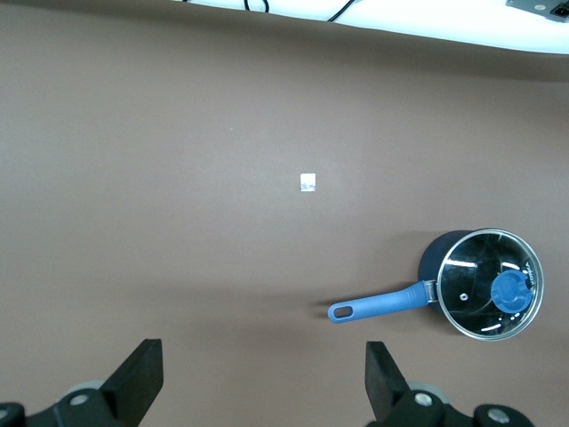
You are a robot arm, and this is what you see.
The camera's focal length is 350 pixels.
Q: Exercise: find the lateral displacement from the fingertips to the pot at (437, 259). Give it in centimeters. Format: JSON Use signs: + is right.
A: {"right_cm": 24.6}
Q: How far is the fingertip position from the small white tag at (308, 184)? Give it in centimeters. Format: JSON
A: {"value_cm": 44.6}
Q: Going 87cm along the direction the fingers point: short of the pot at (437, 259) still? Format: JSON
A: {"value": false}
